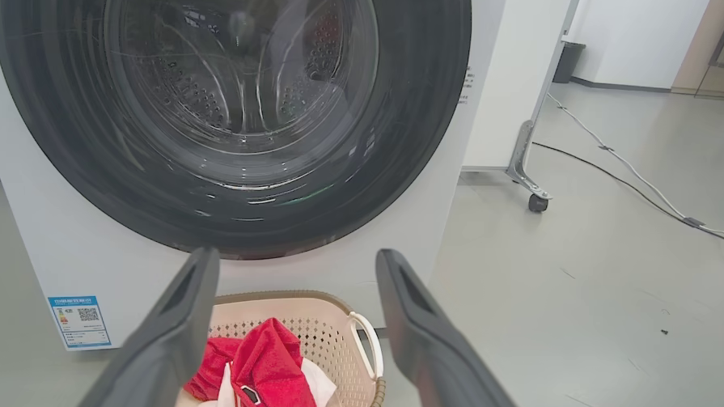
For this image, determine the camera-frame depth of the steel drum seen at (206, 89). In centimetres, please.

About 45.0 centimetres

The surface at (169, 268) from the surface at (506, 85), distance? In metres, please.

About 1.045 metres

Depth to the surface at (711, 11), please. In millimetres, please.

About 3119 millimetres

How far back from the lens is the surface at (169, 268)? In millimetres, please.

About 504 millimetres

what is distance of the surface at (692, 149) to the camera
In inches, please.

About 81.8 inches

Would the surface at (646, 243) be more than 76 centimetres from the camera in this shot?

Yep

